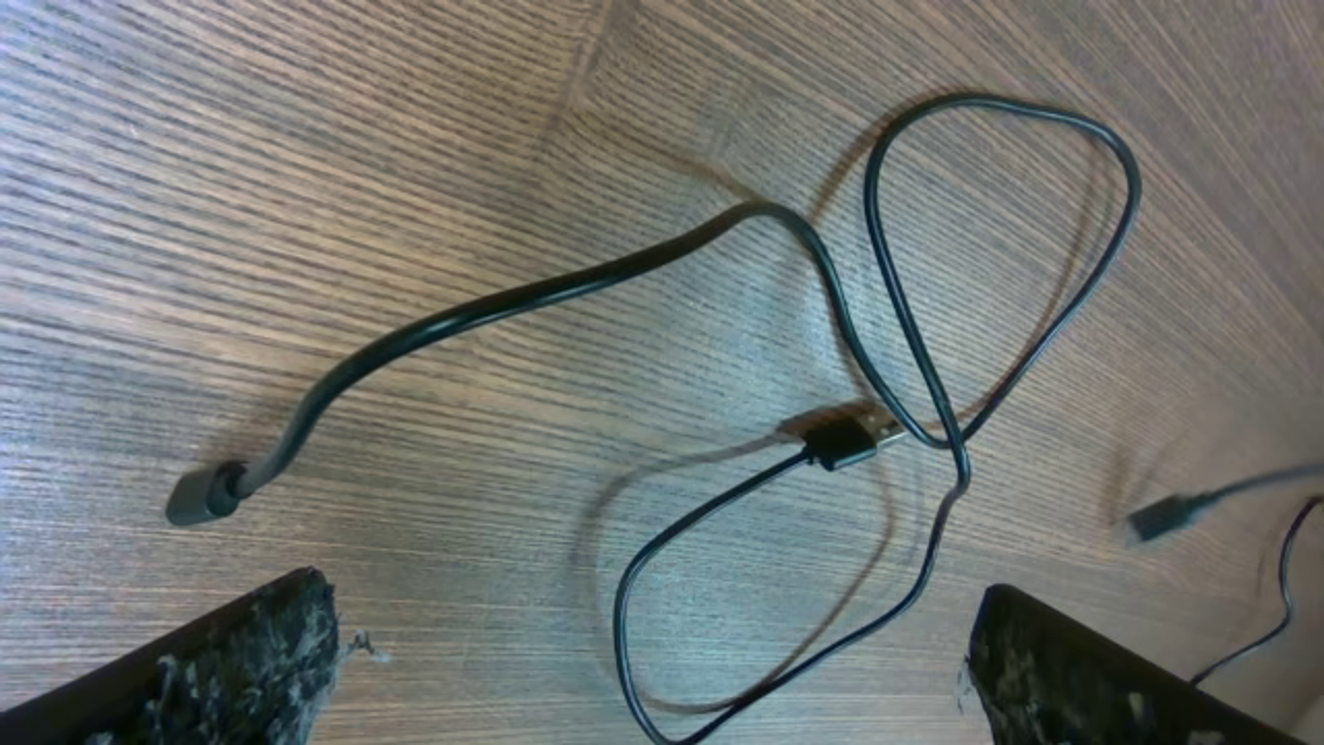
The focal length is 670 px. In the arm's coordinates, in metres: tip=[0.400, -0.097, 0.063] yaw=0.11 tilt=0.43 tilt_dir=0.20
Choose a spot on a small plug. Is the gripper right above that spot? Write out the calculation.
Small plug: pixel (203, 497)
Spot straight below the gripper: (523, 395)
Offset right in the picture: about -0.068 m
Offset up in the picture: about -0.011 m
Picture right, in the arm's axes = (cos(yaw), sin(yaw)) = (cos(0.11), sin(0.11)) = (0.994, 0.110)
Picture up, in the arm's axes = (-sin(yaw), cos(yaw)) = (-0.110, 0.994)
Move = offset right * picture right + offset up * picture up = -0.068 * (0.994, 0.110) + (-0.011) * (-0.110, 0.994) = (-0.066, -0.018) m
Goal = tip + move = (0.400, -0.097) + (-0.066, -0.018) = (0.334, -0.115) m
Length of the move = sqrt((-0.066)^2 + (-0.018)^2) = 0.068 m
Lined up (within 0.02 m)? 0.068 >= 0.02, so no
